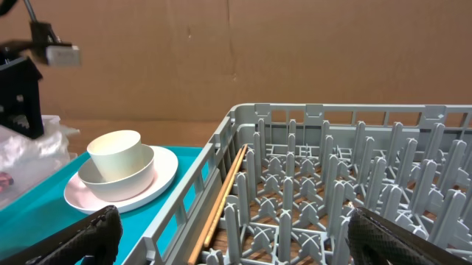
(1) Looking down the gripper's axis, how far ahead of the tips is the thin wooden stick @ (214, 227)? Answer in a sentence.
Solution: That'd be 147 millimetres.
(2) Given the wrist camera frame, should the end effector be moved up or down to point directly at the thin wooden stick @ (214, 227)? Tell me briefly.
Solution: Should be down.
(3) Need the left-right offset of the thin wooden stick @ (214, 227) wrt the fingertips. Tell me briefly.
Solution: Close to 25 millimetres to the left.
